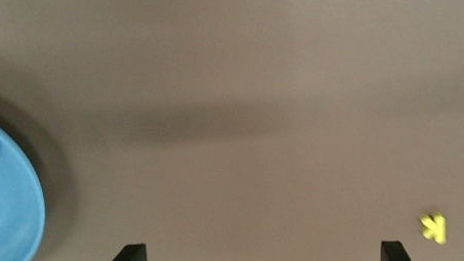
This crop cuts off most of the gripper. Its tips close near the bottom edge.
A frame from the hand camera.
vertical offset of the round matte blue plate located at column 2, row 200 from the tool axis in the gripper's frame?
4.7 cm down
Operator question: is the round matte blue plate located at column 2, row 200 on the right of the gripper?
nope
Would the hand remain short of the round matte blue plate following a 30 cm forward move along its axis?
nope
